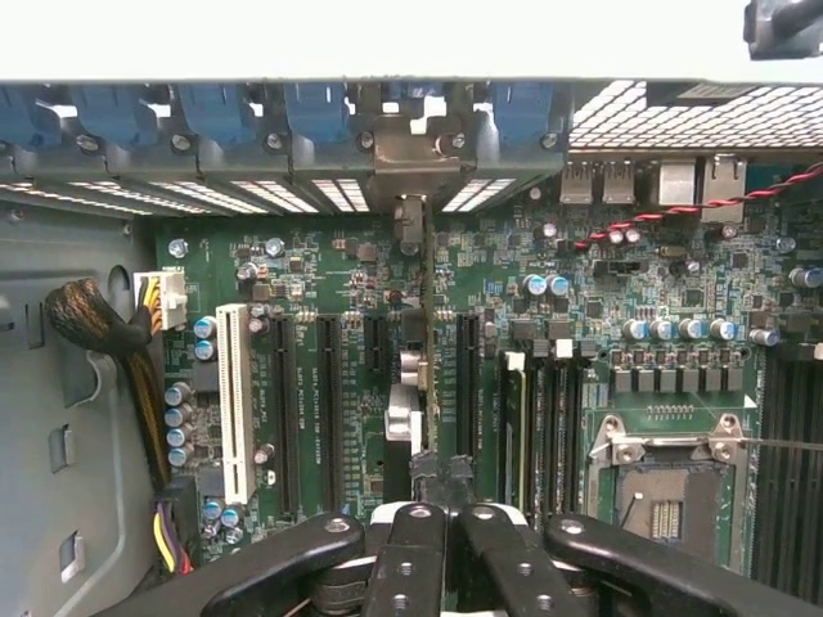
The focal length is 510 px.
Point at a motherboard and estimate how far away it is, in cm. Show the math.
Pixel: (589, 375)
Edges: (165, 369), (764, 385)
Apparent span = sqrt((764 - 165)**2 + (385 - 369)**2) = 599 px
True span ~ 27.3 cm
Depth = focal length * true span / apparent span = 510 * 27.3 / 599 = 23.2 cm
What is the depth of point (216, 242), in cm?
21.8
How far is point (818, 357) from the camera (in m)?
0.21
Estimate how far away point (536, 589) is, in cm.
7.7
